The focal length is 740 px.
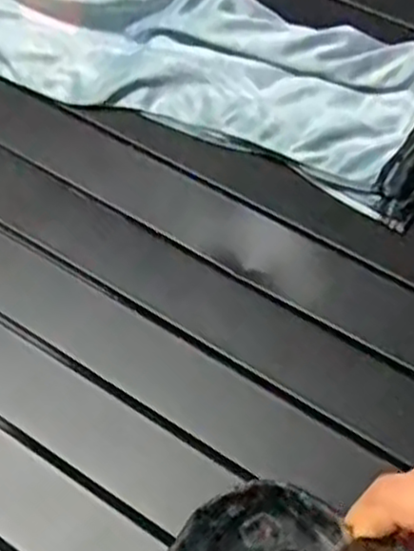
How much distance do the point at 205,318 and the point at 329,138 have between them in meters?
0.166

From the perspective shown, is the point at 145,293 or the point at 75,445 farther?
the point at 145,293

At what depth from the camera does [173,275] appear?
53.8 cm

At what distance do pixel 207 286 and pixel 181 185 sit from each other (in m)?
0.096

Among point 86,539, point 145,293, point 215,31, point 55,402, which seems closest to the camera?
point 86,539

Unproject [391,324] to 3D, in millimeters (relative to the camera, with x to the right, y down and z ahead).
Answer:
(125, 33, 498)

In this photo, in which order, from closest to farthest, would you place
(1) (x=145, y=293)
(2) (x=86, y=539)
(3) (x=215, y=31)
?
(2) (x=86, y=539), (1) (x=145, y=293), (3) (x=215, y=31)

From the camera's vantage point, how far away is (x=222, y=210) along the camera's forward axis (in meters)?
0.559

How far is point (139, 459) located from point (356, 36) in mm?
360

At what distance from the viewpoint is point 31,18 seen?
2.204ft

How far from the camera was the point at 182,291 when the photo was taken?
52.8 centimetres

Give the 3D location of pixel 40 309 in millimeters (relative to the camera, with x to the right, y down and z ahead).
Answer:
(-116, 24, 522)

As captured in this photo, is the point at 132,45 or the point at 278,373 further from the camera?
the point at 132,45

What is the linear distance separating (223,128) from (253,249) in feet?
0.356

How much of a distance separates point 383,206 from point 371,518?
0.327 m

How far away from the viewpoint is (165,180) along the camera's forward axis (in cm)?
58.6

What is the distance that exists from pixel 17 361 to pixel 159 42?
0.930 feet

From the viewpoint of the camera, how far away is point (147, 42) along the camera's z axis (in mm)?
633

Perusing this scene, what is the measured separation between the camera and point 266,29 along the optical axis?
1.995 feet

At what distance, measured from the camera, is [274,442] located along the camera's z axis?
0.465m

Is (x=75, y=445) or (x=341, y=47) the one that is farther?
(x=341, y=47)

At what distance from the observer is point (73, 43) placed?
66.1cm

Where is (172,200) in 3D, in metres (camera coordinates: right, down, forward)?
(-0.026, -0.057, 0.576)
